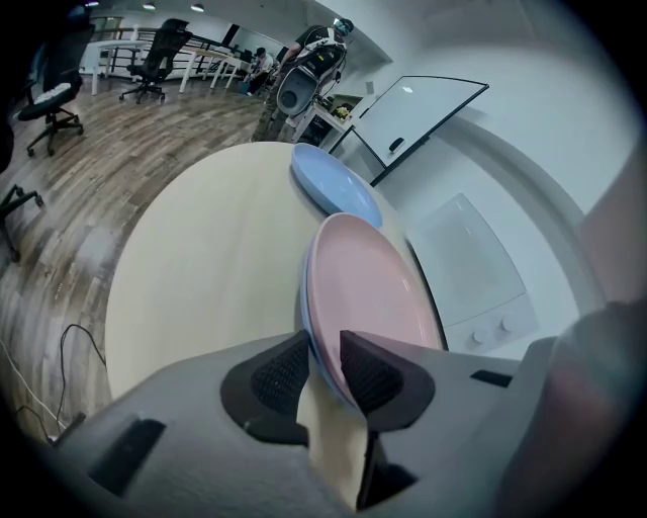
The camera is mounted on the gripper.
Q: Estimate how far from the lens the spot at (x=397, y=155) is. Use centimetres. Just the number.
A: 78.9
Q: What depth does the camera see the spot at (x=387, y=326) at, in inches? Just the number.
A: 7.5
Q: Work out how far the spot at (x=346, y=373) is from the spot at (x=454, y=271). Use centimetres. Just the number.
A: 44.3
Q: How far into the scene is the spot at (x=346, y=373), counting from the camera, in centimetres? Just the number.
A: 9.8
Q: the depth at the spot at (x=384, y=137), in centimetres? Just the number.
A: 94.3
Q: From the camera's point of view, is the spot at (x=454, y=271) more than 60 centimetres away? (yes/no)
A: no
